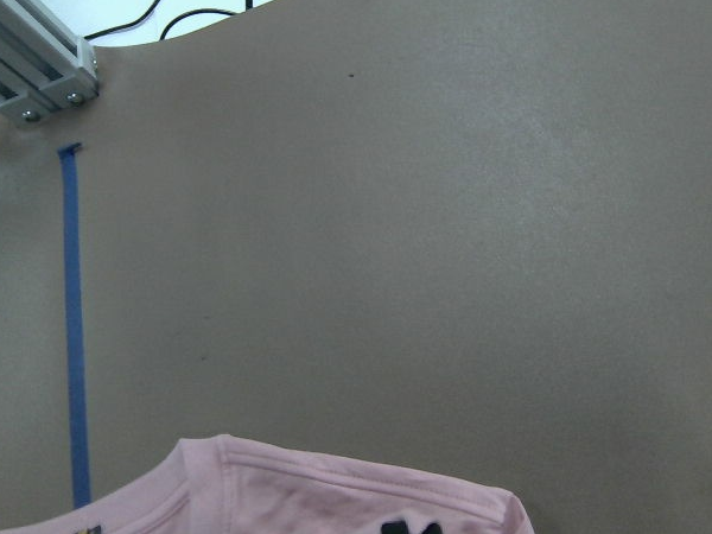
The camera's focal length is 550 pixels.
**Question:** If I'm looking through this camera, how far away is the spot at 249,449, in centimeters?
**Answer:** Approximately 26.1 cm.

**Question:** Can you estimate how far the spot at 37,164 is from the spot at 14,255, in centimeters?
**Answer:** Approximately 6.3 cm.

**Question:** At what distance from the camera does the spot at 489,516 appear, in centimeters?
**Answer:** Approximately 22.2 cm.

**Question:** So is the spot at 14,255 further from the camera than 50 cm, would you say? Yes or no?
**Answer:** No.

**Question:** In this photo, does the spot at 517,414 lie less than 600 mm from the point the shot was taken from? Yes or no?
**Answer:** Yes.

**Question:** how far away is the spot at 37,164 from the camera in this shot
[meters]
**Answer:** Approximately 0.357 m.

